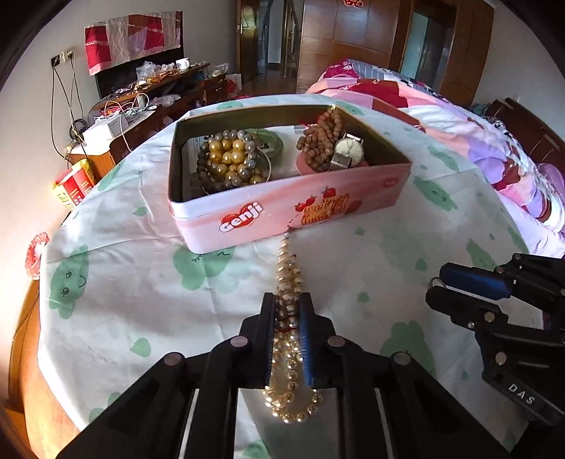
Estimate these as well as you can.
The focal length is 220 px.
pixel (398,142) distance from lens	11 inches
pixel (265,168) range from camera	7 inches
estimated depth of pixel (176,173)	6 inches
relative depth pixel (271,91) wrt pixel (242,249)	86 inches
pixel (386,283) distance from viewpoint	5 inches
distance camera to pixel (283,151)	8 inches
